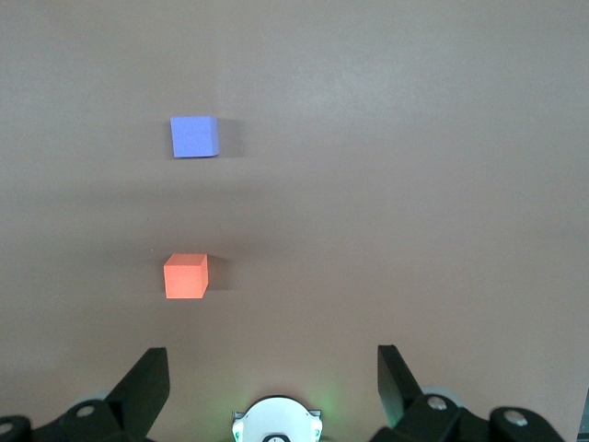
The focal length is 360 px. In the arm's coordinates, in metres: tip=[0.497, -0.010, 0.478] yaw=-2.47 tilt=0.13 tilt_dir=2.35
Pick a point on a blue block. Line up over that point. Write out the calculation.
Blue block: at (195, 137)
Spot straight below the gripper: (283, 191)
Gap right in the picture ≈ -0.132 m
Gap up in the picture ≈ 0.096 m
Picture right, in the arm's axes = (cos(yaw), sin(yaw)) = (cos(-2.47), sin(-2.47)) = (-0.783, -0.622)
Picture up, in the arm's axes = (-sin(yaw), cos(yaw)) = (0.622, -0.783)
Move = gap right · picture right + gap up · picture up = -0.132 · (-0.783, -0.622) + 0.096 · (0.622, -0.783) = (0.163, 0.007) m
New position = tip + move = (0.497, -0.010) + (0.163, 0.007) = (0.660, -0.003) m
Distance to move = √(0.163² + 0.007²) = 0.163 m
Lined up to begin with (within 0.02 m)? 0.163 ≥ 0.02, so no
